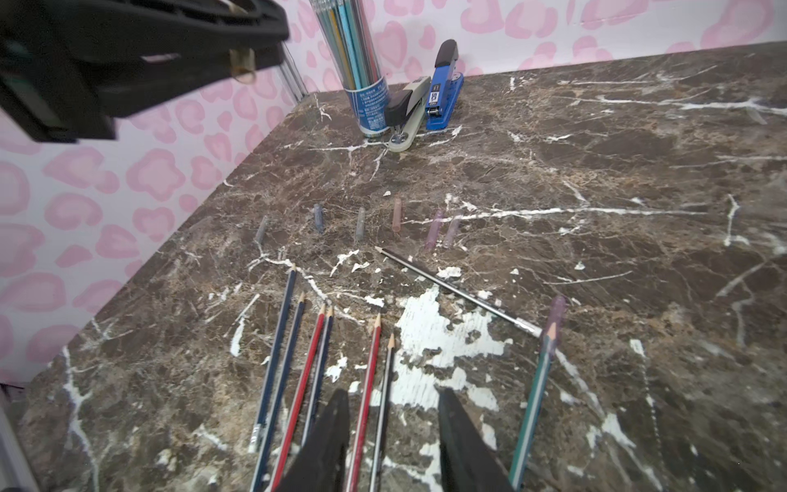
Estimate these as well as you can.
Query: Is the gripper to the left of the green pencil near (x=538, y=383) in the image? (Y/N)
Result: Y
Query: Tell me the distance from the viewpoint to the green pencil near (x=538, y=383).
Result: Roughly 0.194 m.
